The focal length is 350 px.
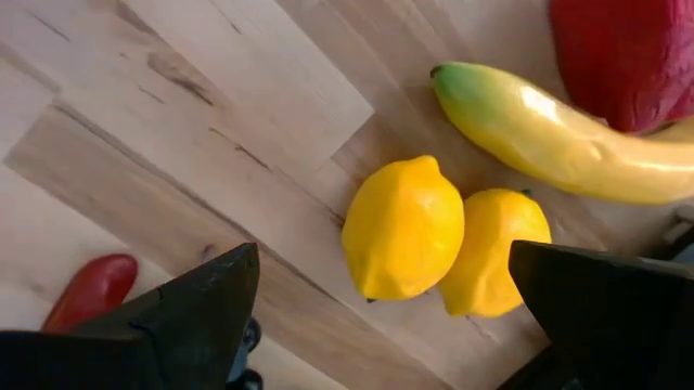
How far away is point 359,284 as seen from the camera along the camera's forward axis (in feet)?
0.518

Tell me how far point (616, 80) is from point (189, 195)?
197 millimetres

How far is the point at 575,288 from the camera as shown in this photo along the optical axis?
0.261ft

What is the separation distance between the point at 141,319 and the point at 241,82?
0.396ft

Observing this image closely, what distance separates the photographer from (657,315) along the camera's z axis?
61 mm

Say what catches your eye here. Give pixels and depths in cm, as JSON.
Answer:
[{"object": "banana", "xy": [553, 137], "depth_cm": 14.8}]

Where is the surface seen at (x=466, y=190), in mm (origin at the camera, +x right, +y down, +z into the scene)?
(61, -3, 191)

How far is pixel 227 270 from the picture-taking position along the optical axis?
0.278 ft

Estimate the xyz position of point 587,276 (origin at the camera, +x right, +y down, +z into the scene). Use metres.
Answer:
(0.052, 0.018, 0.077)

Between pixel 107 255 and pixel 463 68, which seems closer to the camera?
pixel 463 68

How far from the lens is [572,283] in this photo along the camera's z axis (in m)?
0.081

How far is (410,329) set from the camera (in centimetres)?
21.7

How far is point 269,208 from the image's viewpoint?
0.579ft

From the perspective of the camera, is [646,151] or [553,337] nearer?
[553,337]

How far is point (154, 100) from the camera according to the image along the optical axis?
155 mm

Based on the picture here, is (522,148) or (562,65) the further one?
(562,65)

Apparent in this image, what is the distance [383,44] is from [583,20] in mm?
86
